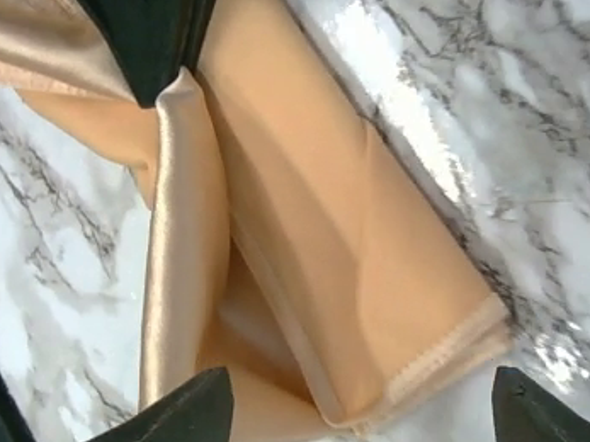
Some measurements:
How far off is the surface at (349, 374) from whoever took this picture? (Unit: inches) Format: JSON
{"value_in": 8.7}
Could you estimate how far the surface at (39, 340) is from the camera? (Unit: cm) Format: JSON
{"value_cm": 34.1}
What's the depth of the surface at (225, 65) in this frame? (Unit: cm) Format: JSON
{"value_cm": 24.2}
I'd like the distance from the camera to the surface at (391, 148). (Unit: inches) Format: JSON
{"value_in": 8.8}
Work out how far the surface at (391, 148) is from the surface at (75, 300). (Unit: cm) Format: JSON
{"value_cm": 17.6}
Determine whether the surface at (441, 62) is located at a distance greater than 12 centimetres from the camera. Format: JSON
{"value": true}
